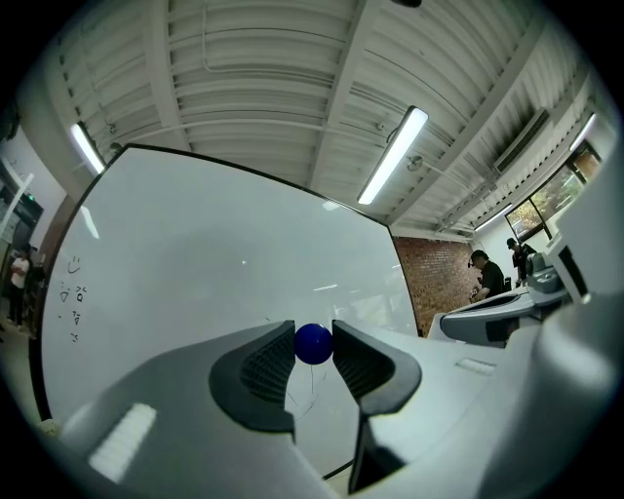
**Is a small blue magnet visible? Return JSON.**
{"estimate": true}

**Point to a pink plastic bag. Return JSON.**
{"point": null}

